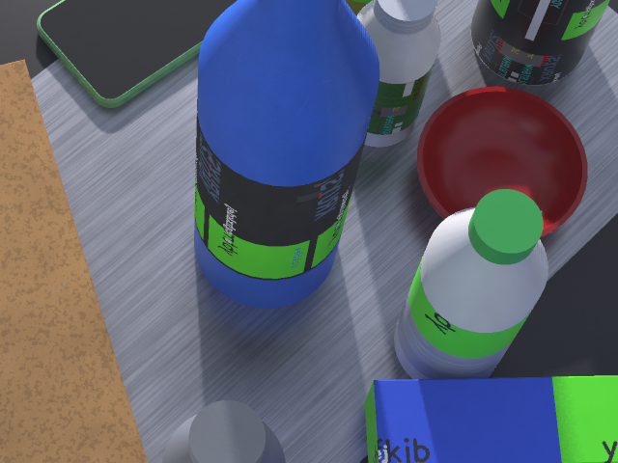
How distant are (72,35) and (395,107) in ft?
0.611

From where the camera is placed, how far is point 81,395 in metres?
0.671

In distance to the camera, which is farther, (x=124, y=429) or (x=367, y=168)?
(x=367, y=168)

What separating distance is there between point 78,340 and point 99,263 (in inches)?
3.91

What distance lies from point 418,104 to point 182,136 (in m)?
0.129

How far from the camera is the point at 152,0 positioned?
831 millimetres

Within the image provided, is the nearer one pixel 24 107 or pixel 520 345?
pixel 24 107

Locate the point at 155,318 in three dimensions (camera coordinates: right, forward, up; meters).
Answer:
(-0.079, 0.765, -0.045)

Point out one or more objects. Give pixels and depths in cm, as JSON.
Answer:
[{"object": "bottle", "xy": [473, 288], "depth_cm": 65.2}]

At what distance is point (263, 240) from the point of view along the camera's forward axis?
691 mm

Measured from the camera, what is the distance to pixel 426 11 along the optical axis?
71.2 cm

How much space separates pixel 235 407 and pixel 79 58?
0.298 metres

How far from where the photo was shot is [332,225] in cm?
70.3

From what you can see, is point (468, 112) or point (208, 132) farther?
point (468, 112)

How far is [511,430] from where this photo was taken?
2.347ft

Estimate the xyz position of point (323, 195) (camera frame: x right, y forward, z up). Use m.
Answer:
(0.006, 0.655, 0.016)

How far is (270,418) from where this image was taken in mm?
749

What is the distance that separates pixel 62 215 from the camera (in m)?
0.705
